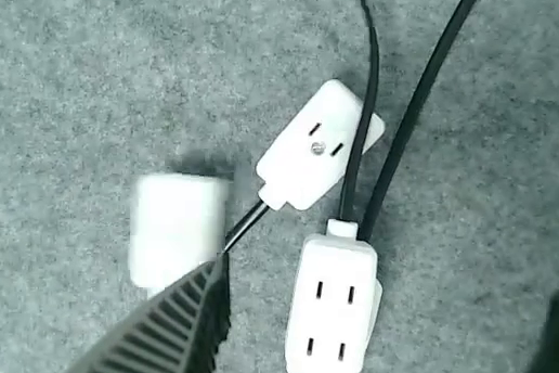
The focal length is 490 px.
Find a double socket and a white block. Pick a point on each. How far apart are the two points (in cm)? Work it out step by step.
Double socket: at (334, 317), depth ≈ 18.1 cm
White block: at (177, 227), depth ≈ 20.0 cm
Gap in the image plane ≈ 7.0 cm
Depth gap = 20.0 - 18.1 = 1.9 cm
Total distance = sqrt(gap in the image plane^2 + depth gap^2) = sqrt(7.0^2 + 1.9^2) = 7.3 cm
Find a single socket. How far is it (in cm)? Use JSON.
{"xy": [319, 145], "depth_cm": 19.4}
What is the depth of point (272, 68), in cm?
21.0
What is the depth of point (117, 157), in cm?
22.0
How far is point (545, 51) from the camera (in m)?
0.20
